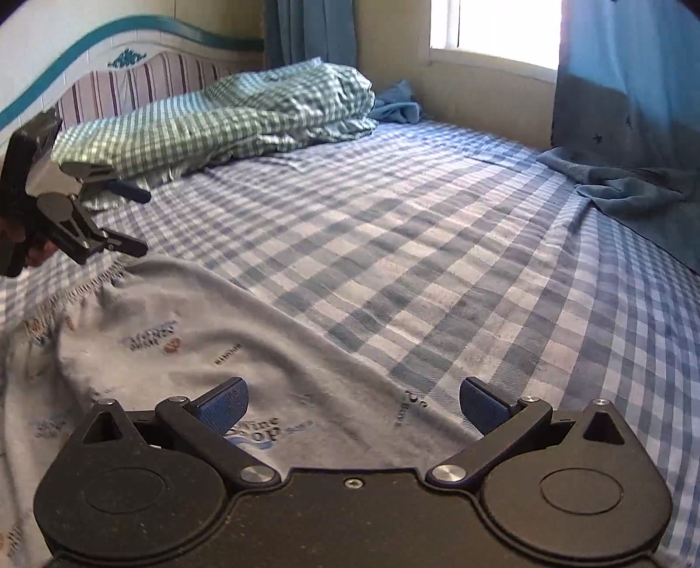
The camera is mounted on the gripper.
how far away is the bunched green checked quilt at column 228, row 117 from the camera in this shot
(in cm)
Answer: About 58 cm
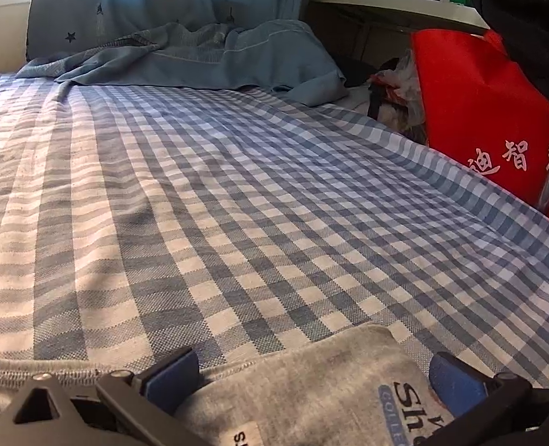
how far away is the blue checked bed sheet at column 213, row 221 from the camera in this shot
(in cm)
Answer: About 27 cm
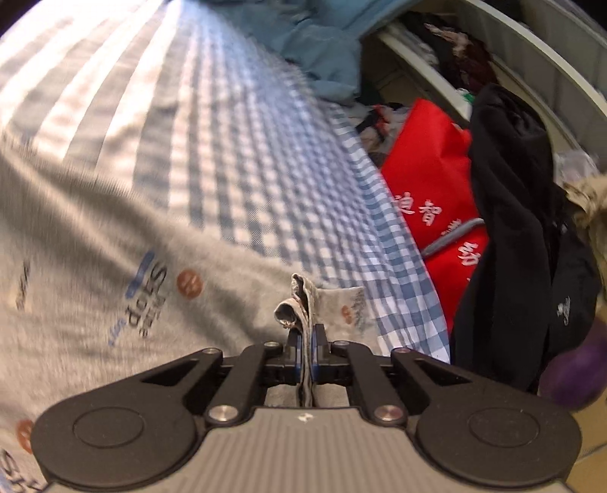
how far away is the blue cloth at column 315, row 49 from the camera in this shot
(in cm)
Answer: About 80 cm
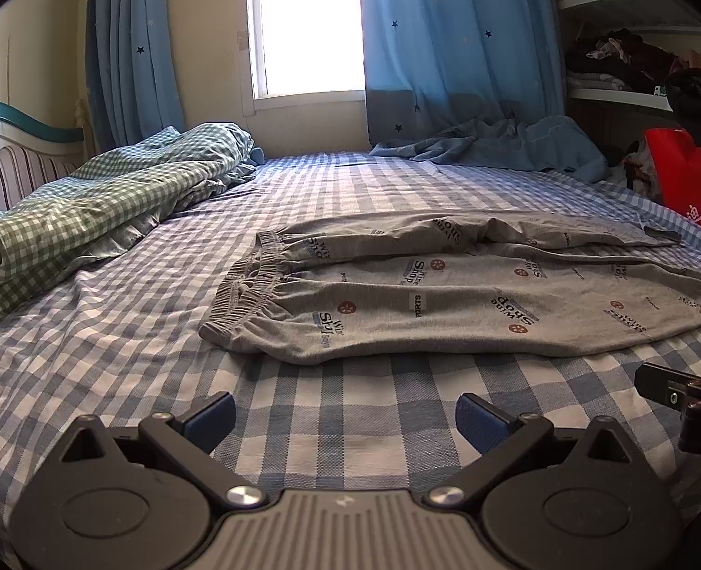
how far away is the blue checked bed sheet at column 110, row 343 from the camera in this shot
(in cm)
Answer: About 27 cm
